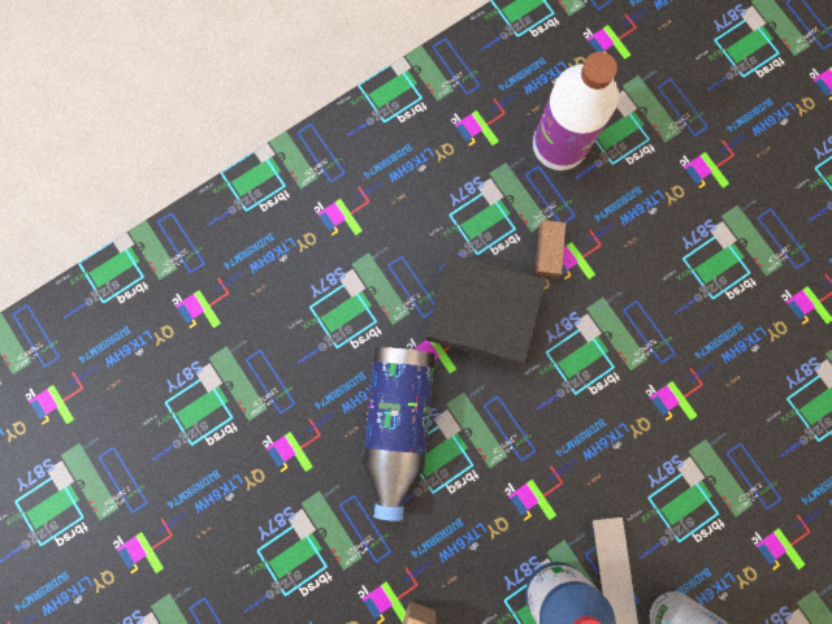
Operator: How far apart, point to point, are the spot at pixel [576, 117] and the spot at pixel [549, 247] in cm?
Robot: 15.2 cm.
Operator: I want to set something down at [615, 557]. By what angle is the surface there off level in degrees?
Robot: 0°.
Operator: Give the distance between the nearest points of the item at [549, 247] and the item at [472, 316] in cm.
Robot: 1.2 cm.
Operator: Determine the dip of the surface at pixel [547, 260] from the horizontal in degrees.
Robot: 0°.
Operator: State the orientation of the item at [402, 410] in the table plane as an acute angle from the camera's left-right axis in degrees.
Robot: 85°.
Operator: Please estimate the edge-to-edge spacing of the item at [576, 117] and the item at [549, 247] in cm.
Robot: 6.8 cm.
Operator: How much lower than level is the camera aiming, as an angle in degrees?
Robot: 82°.
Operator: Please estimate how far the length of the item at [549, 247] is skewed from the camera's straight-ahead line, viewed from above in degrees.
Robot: 7°.
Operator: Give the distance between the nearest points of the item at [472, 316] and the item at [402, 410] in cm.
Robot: 1.5 cm.
